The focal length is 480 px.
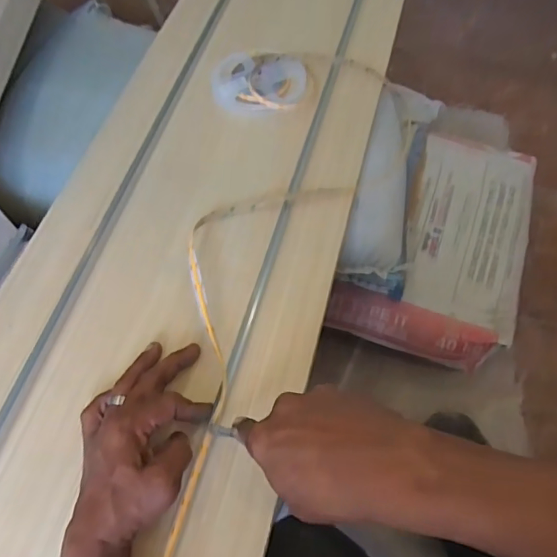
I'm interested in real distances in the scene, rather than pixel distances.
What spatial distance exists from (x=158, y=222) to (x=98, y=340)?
0.148m

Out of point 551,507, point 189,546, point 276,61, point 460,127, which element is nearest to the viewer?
point 551,507

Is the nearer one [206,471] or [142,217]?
[206,471]

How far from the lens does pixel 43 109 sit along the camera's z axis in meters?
0.678

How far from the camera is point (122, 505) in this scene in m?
0.341

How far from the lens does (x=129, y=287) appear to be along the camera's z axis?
508 millimetres

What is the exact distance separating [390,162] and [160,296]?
1.081 feet

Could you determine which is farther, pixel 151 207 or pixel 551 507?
pixel 151 207

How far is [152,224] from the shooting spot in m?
0.543

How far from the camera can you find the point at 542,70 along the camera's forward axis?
109.8cm

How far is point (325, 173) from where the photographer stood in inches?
22.25

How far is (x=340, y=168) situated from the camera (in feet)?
1.867

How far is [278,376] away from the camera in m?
0.452

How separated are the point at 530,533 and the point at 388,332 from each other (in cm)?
46.9

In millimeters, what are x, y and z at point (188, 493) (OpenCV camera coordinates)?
(-76, 181, 403)

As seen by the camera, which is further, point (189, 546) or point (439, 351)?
point (439, 351)

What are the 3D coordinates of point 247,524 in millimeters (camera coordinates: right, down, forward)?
(-25, 200, 389)

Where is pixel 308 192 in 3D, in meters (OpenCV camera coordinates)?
(0.035, -0.099, 0.552)

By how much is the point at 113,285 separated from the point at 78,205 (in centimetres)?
11.4

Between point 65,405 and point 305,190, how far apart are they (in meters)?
0.336

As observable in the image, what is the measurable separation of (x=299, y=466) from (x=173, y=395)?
0.528 feet

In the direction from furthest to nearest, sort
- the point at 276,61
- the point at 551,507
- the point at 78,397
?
1. the point at 276,61
2. the point at 78,397
3. the point at 551,507

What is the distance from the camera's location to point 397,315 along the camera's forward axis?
66.9cm
